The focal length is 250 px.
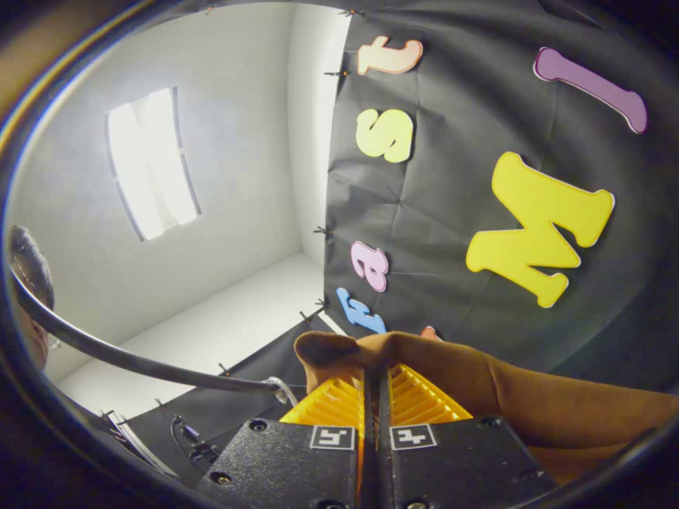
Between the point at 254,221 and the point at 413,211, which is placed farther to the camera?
the point at 254,221

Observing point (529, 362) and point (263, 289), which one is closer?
point (529, 362)

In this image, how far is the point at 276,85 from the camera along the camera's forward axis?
1535 millimetres

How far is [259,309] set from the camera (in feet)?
7.38

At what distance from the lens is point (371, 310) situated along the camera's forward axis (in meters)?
1.13

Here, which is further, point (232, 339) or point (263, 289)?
point (263, 289)

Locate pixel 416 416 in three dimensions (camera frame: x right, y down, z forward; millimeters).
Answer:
(28, 75, 76)

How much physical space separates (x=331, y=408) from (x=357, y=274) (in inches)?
41.14

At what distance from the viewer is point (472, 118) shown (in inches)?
17.47

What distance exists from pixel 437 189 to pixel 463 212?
0.11 m

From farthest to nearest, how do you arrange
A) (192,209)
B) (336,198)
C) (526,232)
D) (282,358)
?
(192,209)
(282,358)
(336,198)
(526,232)

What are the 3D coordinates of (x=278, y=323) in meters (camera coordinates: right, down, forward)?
(-0.569, 0.707, 2.136)

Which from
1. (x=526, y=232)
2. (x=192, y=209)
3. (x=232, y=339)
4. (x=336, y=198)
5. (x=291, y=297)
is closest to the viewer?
(x=526, y=232)

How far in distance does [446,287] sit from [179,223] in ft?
6.40

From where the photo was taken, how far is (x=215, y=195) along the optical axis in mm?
1850

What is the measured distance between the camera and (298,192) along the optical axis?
2155 mm

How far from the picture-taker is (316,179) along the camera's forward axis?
178.7 centimetres

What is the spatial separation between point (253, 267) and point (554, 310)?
253.0 cm

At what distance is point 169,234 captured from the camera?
1.70 meters

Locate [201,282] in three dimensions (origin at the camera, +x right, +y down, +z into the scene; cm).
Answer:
(-137.9, 29.9, 217.4)

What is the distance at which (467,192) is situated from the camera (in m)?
0.54

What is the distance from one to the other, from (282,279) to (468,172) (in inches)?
88.38

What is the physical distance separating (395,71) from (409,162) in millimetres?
354
